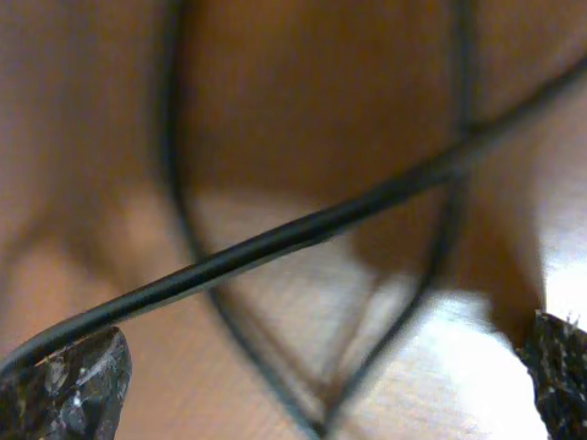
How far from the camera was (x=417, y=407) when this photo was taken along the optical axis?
0.349 feet

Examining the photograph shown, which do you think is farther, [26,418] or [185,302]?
[185,302]

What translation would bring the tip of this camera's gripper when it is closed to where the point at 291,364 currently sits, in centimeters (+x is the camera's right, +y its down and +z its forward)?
(-0.6, 0.5, 1.5)

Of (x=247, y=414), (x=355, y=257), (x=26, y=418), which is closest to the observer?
(x=26, y=418)

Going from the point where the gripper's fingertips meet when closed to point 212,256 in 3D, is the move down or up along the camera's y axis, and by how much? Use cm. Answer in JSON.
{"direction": "up", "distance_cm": 2.5}

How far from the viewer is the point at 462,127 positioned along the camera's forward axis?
0.078 meters

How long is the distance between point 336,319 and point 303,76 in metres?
0.059

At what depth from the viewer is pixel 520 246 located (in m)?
0.084

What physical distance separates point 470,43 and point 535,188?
33 millimetres

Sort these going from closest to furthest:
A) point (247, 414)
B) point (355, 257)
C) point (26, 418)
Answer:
point (26, 418), point (355, 257), point (247, 414)

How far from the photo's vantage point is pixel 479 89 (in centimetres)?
7.5

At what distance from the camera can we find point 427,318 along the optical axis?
96 mm

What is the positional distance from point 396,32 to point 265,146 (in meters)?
0.035

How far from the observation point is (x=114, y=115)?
92 millimetres

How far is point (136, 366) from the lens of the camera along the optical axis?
120 millimetres

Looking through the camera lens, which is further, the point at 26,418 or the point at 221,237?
the point at 221,237

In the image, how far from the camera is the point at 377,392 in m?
0.107

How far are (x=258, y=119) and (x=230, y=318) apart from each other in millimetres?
53

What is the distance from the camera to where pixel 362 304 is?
0.098 m

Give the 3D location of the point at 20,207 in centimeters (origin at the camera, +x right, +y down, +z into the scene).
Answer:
(-7.1, -0.3, 10.6)

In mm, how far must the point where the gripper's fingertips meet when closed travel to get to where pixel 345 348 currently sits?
12

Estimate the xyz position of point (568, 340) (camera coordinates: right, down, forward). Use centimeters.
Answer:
(5.5, 2.4, 7.6)

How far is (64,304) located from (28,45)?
0.068 metres

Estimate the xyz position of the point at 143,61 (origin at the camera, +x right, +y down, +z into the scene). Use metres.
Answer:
(-0.032, -0.034, 0.086)

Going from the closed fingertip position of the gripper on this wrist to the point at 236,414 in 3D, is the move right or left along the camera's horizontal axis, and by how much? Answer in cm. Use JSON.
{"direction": "left", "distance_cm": 2.2}
